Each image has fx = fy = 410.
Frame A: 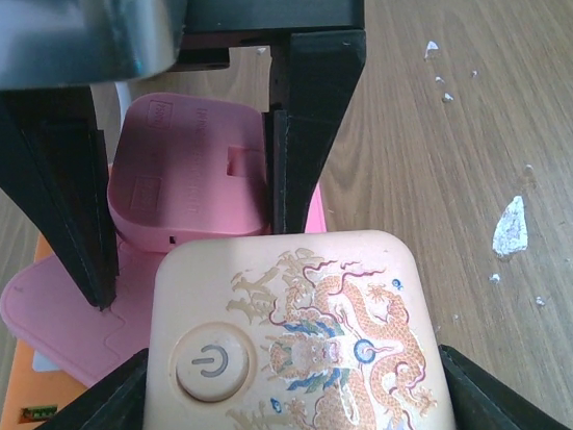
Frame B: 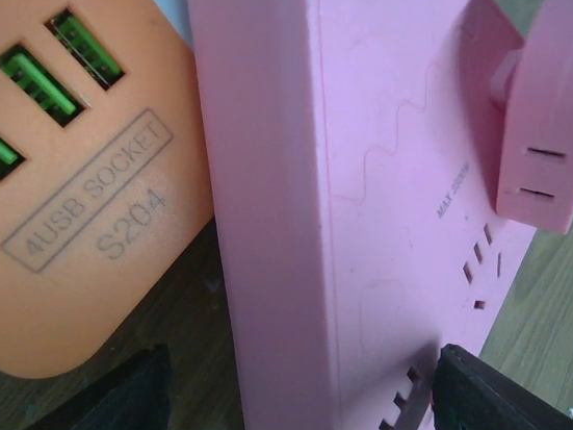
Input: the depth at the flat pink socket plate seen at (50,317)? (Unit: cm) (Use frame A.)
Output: 13.6 cm
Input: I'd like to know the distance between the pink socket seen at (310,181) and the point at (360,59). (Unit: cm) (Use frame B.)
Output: 2.0 cm
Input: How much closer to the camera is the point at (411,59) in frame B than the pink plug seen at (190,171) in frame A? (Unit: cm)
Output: 7.5 cm
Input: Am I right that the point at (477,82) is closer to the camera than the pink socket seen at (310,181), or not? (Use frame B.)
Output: no
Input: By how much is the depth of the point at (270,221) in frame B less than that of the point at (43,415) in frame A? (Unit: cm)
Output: 8.1 cm
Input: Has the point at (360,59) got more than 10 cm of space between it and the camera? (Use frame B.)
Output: no
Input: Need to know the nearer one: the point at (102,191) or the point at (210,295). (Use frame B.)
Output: the point at (102,191)
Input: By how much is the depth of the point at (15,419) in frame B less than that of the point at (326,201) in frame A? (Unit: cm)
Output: 11.4 cm
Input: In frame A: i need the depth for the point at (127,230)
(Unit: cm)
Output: 13.6 cm
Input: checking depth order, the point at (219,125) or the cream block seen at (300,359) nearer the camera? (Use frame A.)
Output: the cream block seen at (300,359)
